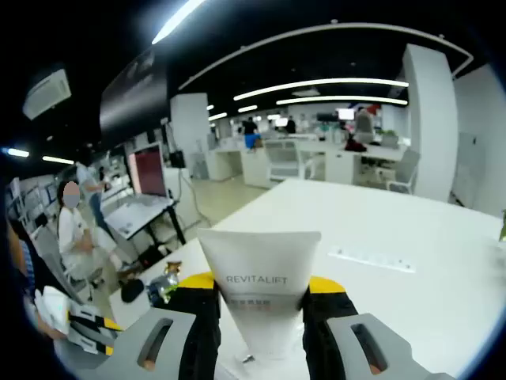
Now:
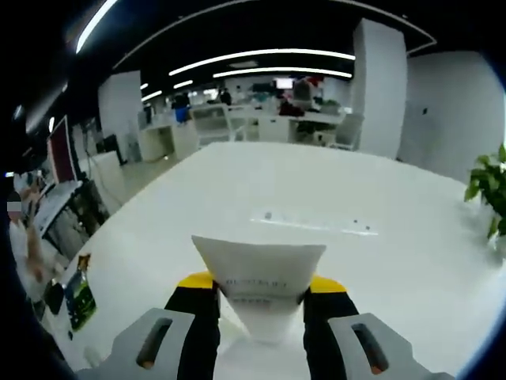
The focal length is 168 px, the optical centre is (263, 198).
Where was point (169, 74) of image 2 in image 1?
[234, 98]
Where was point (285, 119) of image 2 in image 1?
[350, 154]
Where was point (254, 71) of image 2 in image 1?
[316, 99]
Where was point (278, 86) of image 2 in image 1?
[340, 117]
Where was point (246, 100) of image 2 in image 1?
[310, 128]
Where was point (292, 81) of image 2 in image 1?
[353, 113]
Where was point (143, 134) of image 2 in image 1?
[212, 155]
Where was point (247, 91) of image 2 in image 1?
[311, 119]
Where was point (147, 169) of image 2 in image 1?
[214, 188]
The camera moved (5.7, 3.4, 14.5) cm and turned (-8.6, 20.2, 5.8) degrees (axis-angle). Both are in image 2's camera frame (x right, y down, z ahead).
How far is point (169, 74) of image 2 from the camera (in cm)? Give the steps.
Same point in image 1: (234, 98)
Lens distortion: too large to triangulate
Estimated depth ≈ 308.6 cm
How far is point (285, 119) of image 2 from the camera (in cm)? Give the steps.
Same point in image 1: (350, 154)
Lens distortion: too large to triangulate
Estimated depth ≈ 191.4 cm
